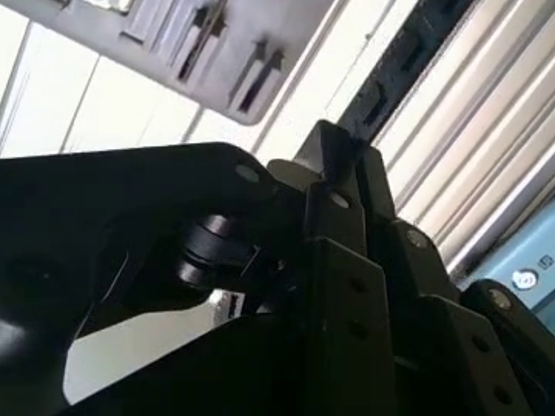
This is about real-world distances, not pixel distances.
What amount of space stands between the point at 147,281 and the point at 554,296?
1.179 ft

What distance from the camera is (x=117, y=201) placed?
0.091m

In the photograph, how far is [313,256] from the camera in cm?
9.5

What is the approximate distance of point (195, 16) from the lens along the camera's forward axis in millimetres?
317

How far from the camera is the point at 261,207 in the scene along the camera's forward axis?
4.29 inches

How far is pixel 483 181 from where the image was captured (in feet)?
1.249

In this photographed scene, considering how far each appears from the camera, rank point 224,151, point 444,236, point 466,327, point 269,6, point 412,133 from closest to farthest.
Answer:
point 466,327
point 224,151
point 269,6
point 412,133
point 444,236

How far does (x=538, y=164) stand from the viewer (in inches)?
14.68

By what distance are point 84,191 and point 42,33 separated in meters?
0.280

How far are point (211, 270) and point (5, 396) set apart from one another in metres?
0.046

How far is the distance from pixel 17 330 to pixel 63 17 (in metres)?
0.289

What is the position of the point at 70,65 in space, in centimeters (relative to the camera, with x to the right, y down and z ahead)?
(-11.5, -8.0, 34.5)

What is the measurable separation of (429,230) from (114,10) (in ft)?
0.771

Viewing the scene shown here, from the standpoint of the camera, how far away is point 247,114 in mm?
347

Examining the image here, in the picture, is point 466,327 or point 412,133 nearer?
point 466,327

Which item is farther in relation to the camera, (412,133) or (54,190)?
(412,133)

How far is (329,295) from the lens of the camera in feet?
0.280

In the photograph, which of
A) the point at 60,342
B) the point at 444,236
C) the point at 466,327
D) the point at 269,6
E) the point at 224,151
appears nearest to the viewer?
the point at 60,342

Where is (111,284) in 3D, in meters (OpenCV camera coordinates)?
(-0.025, 0.011, 0.094)

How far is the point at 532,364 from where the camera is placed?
0.331ft

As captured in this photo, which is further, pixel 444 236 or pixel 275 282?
pixel 444 236

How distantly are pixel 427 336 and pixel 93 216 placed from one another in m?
0.053

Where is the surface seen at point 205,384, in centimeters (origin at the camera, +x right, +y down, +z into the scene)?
(-0.8, 2.1, 7.4)
